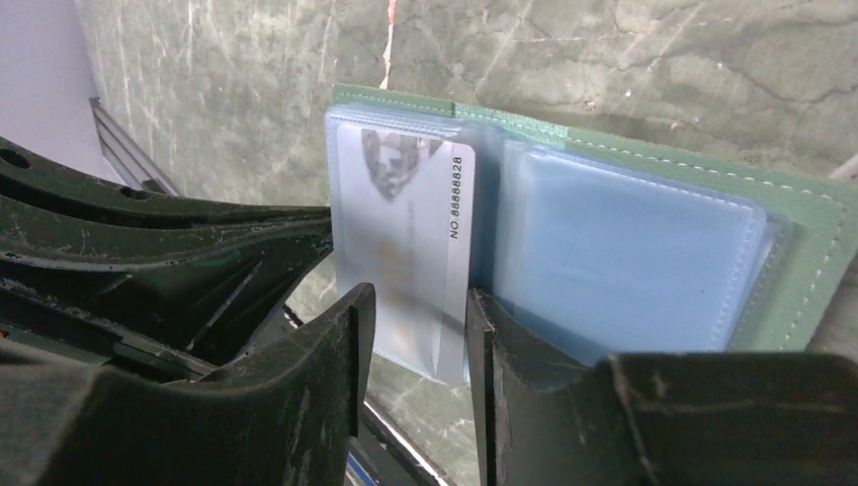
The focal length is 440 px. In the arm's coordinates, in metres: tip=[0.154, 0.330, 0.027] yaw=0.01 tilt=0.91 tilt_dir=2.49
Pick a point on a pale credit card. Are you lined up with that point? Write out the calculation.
Pale credit card: pixel (406, 171)
Where the gripper would land if lowered vertically: (421, 295)
Offset right in the picture ~ -0.004 m
Offset up in the picture ~ 0.042 m
Picture right, in the arm's axes = (cos(yaw), sin(yaw)) = (cos(0.01), sin(0.01)) = (1.000, 0.010)
Picture up, in the arm's axes = (-sin(yaw), cos(yaw)) = (-0.010, 1.000)
Move = offset right * picture right + offset up * picture up = -0.004 * (1.000, 0.010) + 0.042 * (-0.010, 1.000) = (-0.004, 0.042) m
Target = tip + move = (0.154, 0.330) + (-0.004, 0.042) = (0.150, 0.372) m
Distance to move = sqrt((-0.004)**2 + 0.042**2) = 0.042 m
Lined up (within 0.02 m)? 0.042 >= 0.02, so no
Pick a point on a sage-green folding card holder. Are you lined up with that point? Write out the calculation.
Sage-green folding card holder: pixel (814, 201)
Where the gripper would land if lowered vertically: (421, 295)
Offset right in the picture ~ 0.092 m
Offset up in the picture ~ 0.047 m
Picture right, in the arm's axes = (cos(yaw), sin(yaw)) = (cos(0.01), sin(0.01)) = (1.000, 0.010)
Picture up, in the arm's axes = (-sin(yaw), cos(yaw)) = (-0.010, 1.000)
Move = offset right * picture right + offset up * picture up = 0.092 * (1.000, 0.010) + 0.047 * (-0.010, 1.000) = (0.092, 0.048) m
Target = tip + move = (0.154, 0.330) + (0.092, 0.048) = (0.246, 0.378) m
Distance to move = sqrt(0.092**2 + 0.048**2) = 0.104 m
Lined up (within 0.02 m)? 0.104 >= 0.02, so no
